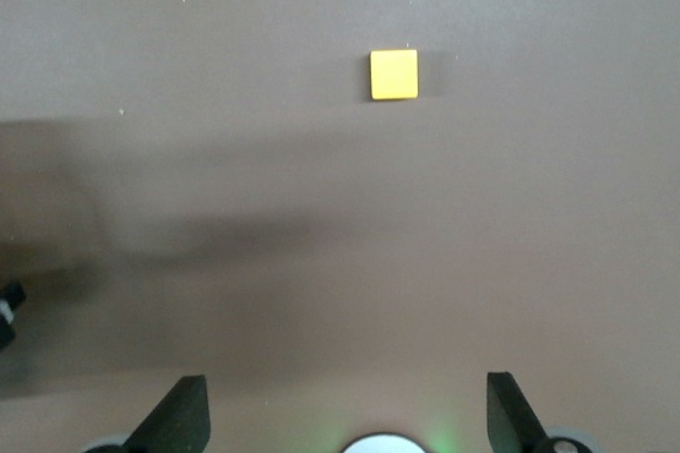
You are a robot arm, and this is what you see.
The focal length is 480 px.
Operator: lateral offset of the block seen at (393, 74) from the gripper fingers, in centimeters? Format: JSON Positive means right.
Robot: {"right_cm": 3.1}
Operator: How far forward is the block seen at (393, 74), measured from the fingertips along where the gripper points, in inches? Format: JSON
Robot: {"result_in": 15.4}
